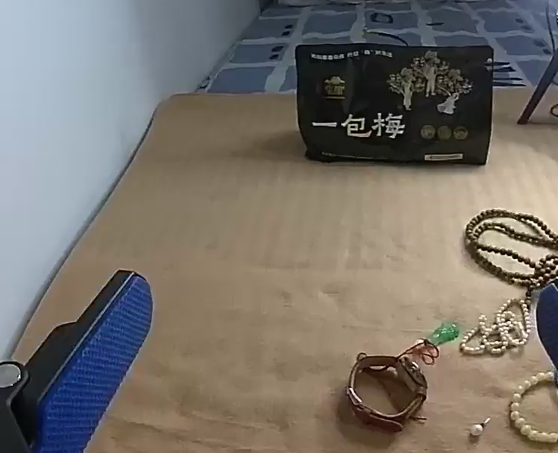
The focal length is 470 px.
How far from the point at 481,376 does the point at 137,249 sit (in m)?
0.367

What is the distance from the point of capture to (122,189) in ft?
1.951

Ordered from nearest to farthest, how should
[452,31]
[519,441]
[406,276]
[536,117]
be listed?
[519,441] → [406,276] → [536,117] → [452,31]

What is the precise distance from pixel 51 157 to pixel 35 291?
0.499 feet

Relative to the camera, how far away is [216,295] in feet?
1.447

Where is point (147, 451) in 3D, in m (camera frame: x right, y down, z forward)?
(-0.106, 0.180, 0.328)

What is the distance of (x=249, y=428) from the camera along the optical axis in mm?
337

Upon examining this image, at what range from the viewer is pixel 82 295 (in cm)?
45.7

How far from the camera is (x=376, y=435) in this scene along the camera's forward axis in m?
0.316

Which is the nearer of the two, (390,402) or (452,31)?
(390,402)

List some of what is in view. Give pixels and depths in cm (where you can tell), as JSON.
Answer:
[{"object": "brown bead necklace", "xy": [521, 249]}, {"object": "small pearl earring", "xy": [479, 429], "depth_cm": 29.6}, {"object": "white pearl strand", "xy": [498, 329]}, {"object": "brown leather watch", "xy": [386, 392], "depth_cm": 34.2}, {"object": "green pendant", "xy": [445, 335], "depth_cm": 36.8}, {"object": "cream bead bracelet", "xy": [543, 407]}]

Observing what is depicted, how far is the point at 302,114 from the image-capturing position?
55.9 centimetres

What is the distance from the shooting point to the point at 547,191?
47.6 centimetres

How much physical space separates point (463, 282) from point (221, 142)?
0.394m

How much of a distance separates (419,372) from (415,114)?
317 millimetres

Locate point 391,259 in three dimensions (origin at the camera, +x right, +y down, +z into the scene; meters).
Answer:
(0.108, 0.033, 0.445)

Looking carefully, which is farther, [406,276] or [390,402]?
[406,276]

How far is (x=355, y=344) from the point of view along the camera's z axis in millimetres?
380
